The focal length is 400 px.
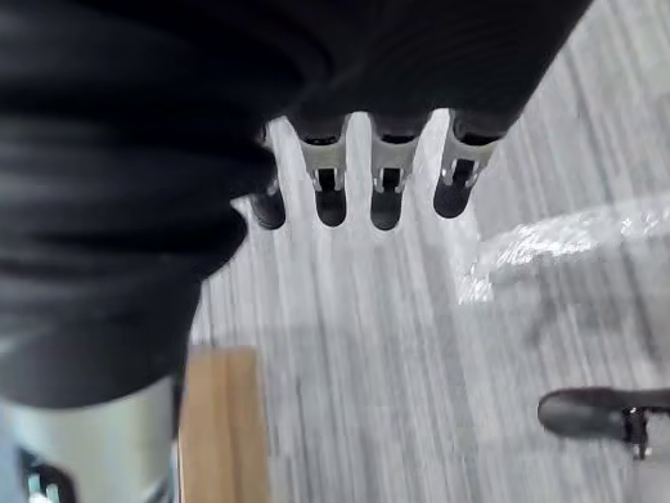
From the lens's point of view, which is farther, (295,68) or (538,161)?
(538,161)

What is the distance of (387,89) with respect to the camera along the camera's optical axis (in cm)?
8.5

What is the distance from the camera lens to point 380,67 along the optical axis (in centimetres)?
7.7

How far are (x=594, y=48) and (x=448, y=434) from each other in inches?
23.00

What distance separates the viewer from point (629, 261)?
0.530m

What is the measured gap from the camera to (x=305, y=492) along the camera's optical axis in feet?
2.412

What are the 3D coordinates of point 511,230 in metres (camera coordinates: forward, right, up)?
(0.590, 0.252, 0.029)

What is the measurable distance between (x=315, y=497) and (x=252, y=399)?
0.713 ft

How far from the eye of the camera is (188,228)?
0.062 m

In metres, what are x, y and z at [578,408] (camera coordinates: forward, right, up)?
(0.493, 0.293, -0.190)

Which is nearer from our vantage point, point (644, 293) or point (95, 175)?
point (95, 175)

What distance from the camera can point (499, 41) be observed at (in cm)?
7.4

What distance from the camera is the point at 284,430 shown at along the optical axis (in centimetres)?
76.4

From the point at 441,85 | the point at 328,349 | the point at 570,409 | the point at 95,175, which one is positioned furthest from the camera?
the point at 328,349

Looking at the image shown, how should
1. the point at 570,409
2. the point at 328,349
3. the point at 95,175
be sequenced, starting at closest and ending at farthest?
the point at 95,175 → the point at 570,409 → the point at 328,349

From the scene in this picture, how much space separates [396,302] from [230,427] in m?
0.327

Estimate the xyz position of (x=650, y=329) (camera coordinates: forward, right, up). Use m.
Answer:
(0.517, 0.397, -0.099)

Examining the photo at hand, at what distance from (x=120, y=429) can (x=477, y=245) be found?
0.597m

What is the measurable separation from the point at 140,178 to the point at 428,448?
0.670 meters

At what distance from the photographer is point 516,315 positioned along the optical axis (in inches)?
22.85

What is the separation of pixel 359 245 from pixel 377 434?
312 millimetres

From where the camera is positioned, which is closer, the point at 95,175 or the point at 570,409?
the point at 95,175

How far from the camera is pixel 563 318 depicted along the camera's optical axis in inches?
21.91
